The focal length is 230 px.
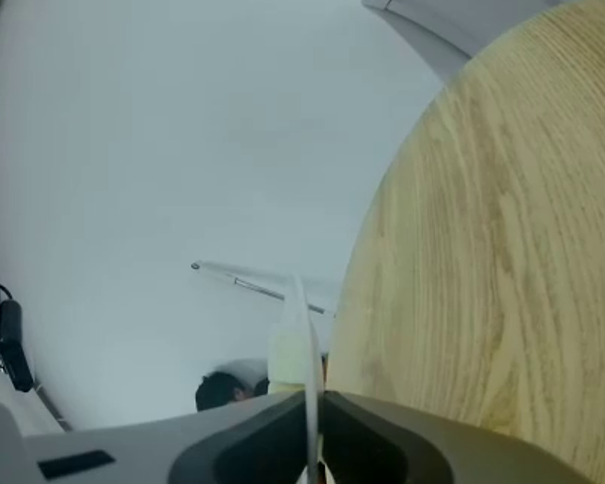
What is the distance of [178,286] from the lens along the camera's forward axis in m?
0.784

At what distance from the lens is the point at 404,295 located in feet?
0.665

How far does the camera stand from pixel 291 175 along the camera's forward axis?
681 mm

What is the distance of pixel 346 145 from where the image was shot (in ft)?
2.146

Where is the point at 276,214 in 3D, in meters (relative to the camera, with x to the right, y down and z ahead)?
(-0.081, -0.087, 0.716)

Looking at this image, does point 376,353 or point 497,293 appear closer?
point 497,293

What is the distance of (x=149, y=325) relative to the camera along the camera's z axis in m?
0.834

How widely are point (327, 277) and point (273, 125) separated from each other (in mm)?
506

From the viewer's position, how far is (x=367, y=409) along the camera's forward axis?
0.237ft

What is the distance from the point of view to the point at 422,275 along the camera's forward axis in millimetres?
182

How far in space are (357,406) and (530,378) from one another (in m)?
0.086

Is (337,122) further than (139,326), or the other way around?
(139,326)

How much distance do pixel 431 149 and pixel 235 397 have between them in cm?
106.2

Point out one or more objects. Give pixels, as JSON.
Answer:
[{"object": "plate", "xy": [303, 329]}, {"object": "table", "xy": [583, 235]}]

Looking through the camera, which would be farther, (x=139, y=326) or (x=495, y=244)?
(x=139, y=326)

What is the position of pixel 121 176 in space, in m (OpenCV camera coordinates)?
(-0.602, -0.237, 0.671)

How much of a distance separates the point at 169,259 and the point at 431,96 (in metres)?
0.995

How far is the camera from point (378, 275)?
0.897 ft
